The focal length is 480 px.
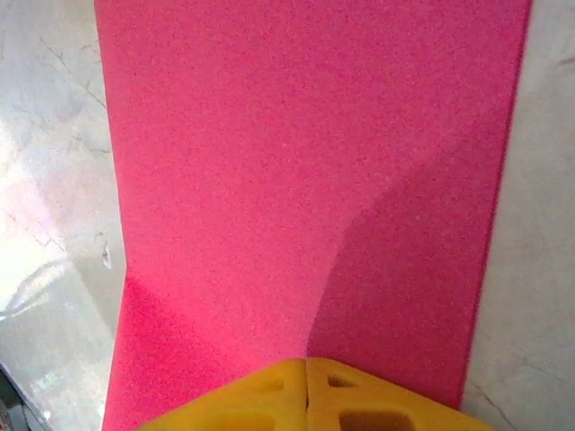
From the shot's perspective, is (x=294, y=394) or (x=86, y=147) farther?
(x=86, y=147)

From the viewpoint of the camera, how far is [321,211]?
7.9 centimetres

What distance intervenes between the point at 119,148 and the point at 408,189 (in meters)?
0.083

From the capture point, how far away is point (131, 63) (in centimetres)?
10.6

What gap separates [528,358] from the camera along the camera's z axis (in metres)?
0.061

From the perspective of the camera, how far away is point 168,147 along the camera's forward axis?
0.106 metres

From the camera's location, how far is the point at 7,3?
0.144 meters

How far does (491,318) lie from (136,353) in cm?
12.2

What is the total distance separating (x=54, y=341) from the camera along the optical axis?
0.739ft

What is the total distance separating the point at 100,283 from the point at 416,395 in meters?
0.120

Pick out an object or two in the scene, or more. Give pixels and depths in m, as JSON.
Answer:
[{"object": "paper", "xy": [306, 98], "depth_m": 0.073}]

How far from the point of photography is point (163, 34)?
0.309 feet

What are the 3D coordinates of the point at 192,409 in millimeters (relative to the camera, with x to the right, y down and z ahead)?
(-14, 29, 72)

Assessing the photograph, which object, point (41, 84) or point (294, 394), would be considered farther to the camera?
point (41, 84)

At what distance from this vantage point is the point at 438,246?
0.065 meters

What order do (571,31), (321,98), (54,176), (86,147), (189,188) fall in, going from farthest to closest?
(54,176) → (86,147) → (189,188) → (321,98) → (571,31)

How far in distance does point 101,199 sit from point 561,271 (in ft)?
0.398

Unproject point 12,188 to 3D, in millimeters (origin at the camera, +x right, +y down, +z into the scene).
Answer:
(-115, -11, 200)
